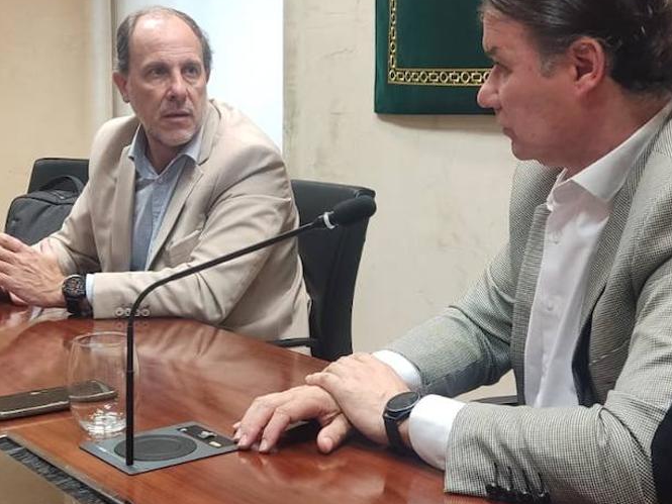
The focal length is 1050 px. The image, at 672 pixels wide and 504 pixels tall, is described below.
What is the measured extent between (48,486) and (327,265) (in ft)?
3.84

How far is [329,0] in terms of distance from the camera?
344 centimetres

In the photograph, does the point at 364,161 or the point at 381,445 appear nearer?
the point at 381,445

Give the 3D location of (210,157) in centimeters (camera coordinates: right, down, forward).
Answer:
(-27, -20, 224)

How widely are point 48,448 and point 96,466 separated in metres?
0.09

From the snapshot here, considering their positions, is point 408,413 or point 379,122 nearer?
point 408,413

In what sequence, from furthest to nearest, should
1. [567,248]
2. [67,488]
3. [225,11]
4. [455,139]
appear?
[225,11], [455,139], [567,248], [67,488]

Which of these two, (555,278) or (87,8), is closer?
(555,278)

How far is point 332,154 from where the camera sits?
11.5 feet

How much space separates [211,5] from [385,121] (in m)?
1.22

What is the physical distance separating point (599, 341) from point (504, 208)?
1.72 m

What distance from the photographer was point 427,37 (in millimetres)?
3033

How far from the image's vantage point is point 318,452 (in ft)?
3.98

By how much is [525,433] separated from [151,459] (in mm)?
422

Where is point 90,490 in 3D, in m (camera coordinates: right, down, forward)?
(-0.25, 0.25, 1.09)

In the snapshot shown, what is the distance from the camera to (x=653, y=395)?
104 centimetres

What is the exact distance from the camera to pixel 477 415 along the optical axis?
1114mm

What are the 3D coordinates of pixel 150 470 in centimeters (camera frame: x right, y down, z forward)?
(-20, 24, 115)

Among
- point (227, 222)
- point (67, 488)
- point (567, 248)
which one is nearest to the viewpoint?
point (67, 488)

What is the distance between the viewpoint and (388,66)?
10.5ft

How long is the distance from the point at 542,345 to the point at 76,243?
141 cm

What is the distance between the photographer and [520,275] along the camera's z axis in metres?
1.42

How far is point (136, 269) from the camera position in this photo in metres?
2.35
